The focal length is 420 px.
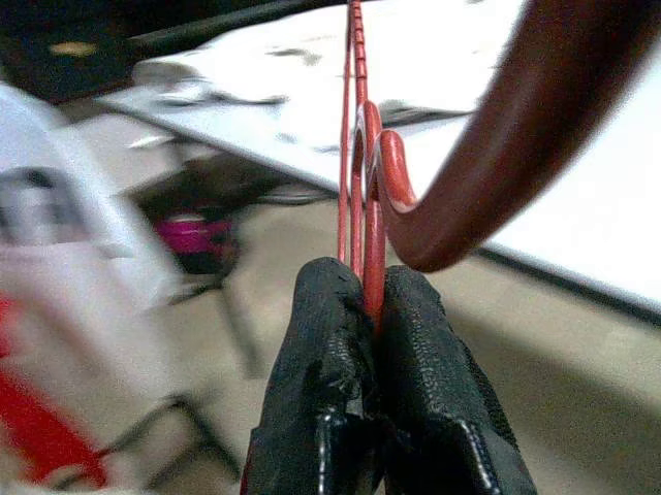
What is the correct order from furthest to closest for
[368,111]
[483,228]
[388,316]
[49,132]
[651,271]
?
1. [49,132]
2. [651,271]
3. [368,111]
4. [388,316]
5. [483,228]

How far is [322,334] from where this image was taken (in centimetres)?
6.4

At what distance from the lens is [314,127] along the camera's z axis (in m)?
0.476

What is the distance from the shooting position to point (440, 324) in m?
0.071

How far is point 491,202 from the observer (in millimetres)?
48

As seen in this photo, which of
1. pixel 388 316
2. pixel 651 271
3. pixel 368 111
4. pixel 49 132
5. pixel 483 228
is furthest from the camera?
pixel 49 132

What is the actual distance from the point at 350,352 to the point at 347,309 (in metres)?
0.010

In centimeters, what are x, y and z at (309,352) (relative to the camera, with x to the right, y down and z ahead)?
(-0.3, 1.6, 6.2)

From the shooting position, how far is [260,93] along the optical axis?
56.7 cm

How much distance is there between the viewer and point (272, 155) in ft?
1.464

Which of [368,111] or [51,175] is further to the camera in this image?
[51,175]

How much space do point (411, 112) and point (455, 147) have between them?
0.404 m

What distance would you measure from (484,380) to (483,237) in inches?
0.97

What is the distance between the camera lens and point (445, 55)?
0.476 m

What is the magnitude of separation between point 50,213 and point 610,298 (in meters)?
0.606

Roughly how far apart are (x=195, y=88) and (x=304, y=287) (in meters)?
0.615

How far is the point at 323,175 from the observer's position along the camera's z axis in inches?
15.48

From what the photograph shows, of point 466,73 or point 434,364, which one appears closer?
point 434,364

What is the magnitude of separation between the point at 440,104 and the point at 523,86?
1.401 feet

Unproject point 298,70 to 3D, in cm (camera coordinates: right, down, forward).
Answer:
(-4.7, -25.5, 60.1)

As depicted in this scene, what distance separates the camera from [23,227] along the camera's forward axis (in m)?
0.540

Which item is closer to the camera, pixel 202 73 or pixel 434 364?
pixel 434 364

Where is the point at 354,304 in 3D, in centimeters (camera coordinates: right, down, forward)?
(0.4, 1.0, 7.2)
